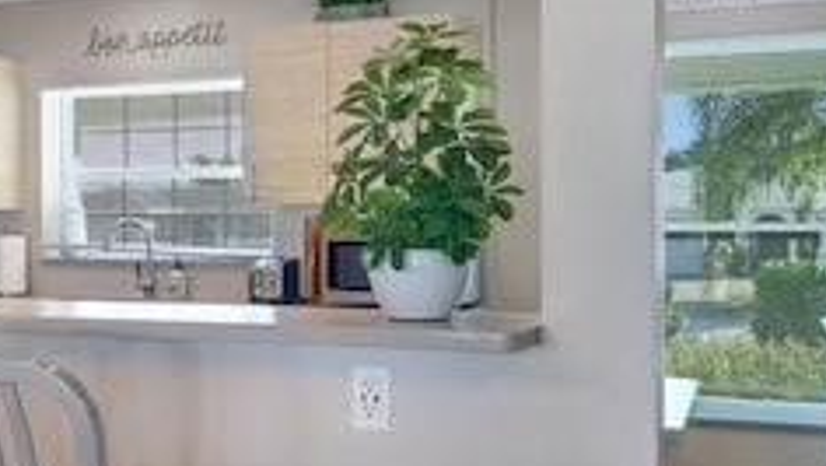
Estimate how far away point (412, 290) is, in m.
1.930
